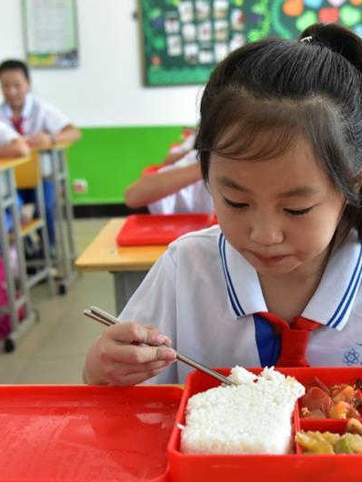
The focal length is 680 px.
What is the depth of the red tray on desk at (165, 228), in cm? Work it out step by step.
Edges: (122, 225), (213, 224)
True span ≈ 27.1 cm
Span in the image = √((213 − 122)² + (225 − 224)²) = 91 px
Distance = focal length × true span ÷ span in the image = 680 × 27.1 ÷ 91 = 202.5 cm
